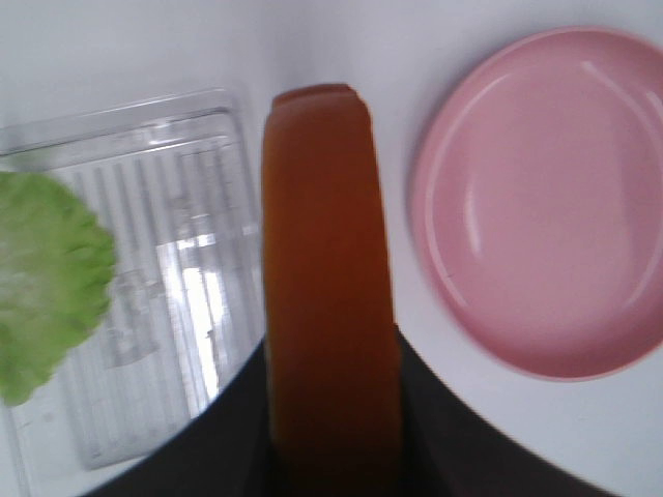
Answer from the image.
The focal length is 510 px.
(1) Estimate the camera's range to the surface at (370, 244). Use metres. Roughly is fine.
Solution: 0.07
(2) Estimate the camera's range to the surface at (458, 460). Use metres. Roughly is fine.
Solution: 0.07
(3) Estimate the camera's range to the surface at (221, 356). Use metres. Roughly is fine.
Solution: 0.31
(4) Estimate the camera's range to the surface at (525, 459). Use metres. Roughly is fine.
Solution: 0.07
